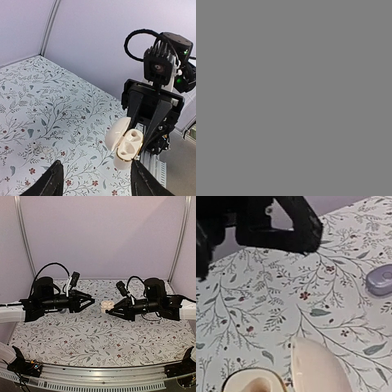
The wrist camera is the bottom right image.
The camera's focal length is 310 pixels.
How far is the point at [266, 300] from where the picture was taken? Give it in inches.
approximately 20.6 in

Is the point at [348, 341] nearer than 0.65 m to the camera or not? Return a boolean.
true

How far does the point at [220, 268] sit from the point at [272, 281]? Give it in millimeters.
approximately 148 mm

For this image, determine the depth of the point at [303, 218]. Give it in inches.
approximately 5.5 in

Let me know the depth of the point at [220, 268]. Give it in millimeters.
approximately 643 mm

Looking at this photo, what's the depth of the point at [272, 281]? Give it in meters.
approximately 0.560 m

